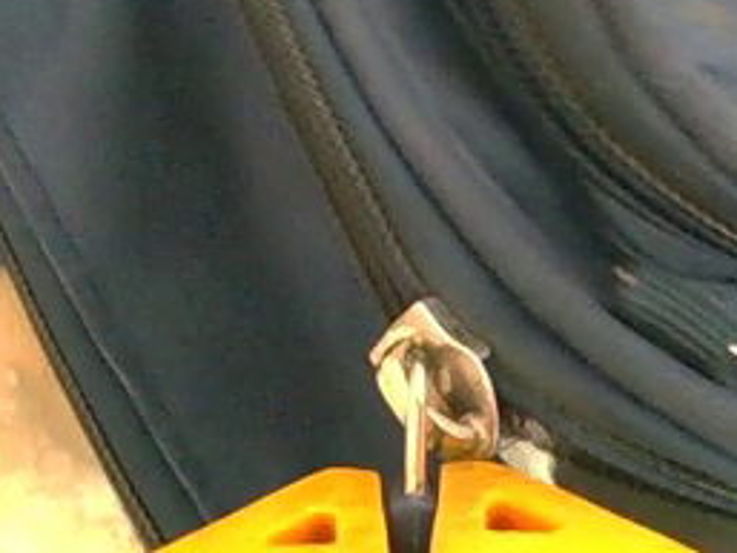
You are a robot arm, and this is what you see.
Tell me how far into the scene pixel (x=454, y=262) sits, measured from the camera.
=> It's roughly 97 mm from the lens.
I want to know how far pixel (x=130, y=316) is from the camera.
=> Roughly 143 mm from the viewpoint.
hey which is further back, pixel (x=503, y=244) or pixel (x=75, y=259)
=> It would be pixel (x=75, y=259).
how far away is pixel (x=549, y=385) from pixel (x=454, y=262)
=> It comes to 13 mm.
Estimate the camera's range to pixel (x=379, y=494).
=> Estimated at 87 mm.
